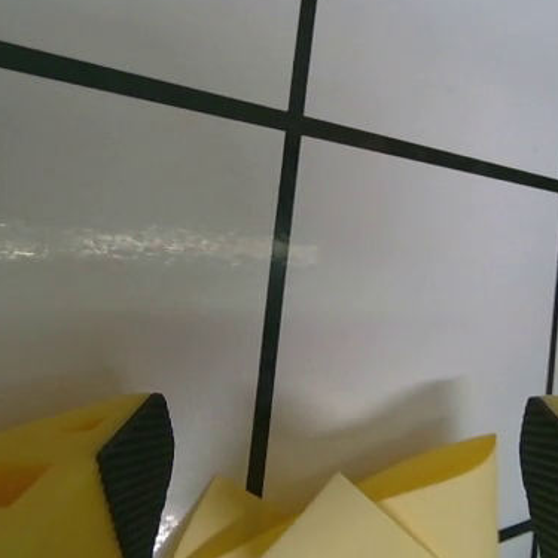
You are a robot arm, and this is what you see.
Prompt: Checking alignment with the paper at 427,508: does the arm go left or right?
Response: right

